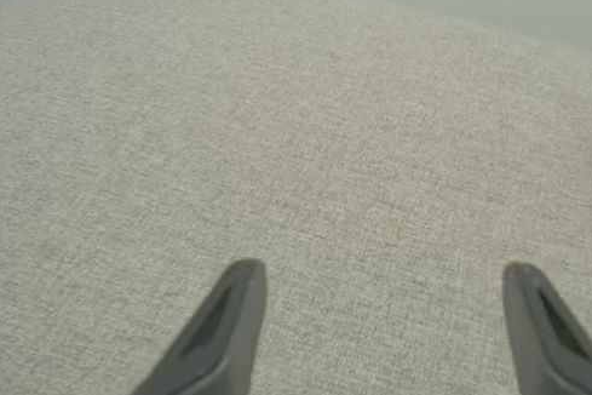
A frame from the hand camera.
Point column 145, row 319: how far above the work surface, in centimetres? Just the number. 0
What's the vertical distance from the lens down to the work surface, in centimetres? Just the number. 17
